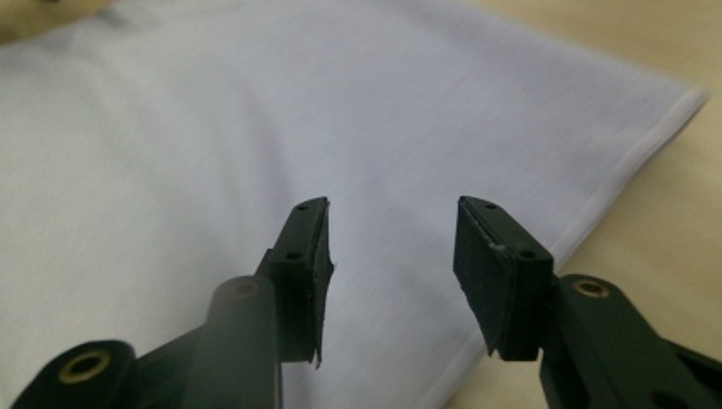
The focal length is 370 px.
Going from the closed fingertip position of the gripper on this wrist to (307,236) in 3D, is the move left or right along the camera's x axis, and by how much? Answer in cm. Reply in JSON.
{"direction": "left", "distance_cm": 2.1}

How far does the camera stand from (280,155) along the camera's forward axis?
19.9cm

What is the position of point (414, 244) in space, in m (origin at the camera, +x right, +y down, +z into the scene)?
(0.024, 0.018, 0.163)

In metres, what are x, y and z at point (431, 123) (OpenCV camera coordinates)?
(0.038, -0.042, 0.195)

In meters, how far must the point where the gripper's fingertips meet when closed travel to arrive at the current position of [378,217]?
0.060

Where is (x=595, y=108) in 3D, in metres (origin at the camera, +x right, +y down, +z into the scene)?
(0.114, -0.046, 0.178)

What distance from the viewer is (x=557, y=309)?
0.218ft

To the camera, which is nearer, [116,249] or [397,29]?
[116,249]

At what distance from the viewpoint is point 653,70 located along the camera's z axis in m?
0.192

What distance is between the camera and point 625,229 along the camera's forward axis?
15.6 centimetres

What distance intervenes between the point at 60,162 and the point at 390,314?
8.66 inches

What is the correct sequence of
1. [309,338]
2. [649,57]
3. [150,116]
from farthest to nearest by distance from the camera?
1. [150,116]
2. [649,57]
3. [309,338]

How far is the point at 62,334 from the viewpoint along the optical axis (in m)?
0.169

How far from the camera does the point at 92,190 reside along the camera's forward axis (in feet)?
0.684

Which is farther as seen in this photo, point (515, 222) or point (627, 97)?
point (627, 97)

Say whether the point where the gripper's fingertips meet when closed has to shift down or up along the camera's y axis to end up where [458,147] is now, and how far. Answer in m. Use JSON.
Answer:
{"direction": "up", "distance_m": 0.035}

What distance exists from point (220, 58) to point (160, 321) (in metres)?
0.174

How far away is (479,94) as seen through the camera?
0.197 m

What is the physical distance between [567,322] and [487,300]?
2.0cm

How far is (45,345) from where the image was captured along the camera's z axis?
168 mm

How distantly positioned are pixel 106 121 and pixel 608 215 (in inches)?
11.33

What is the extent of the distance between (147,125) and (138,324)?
0.125m

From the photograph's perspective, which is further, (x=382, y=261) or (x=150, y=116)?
(x=150, y=116)

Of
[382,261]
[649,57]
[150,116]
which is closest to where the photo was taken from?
[382,261]

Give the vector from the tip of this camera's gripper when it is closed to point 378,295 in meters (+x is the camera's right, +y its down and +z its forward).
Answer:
(-0.001, 0.032, 0.042)

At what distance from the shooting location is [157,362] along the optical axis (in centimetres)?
6.1

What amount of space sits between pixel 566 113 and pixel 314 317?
0.167m
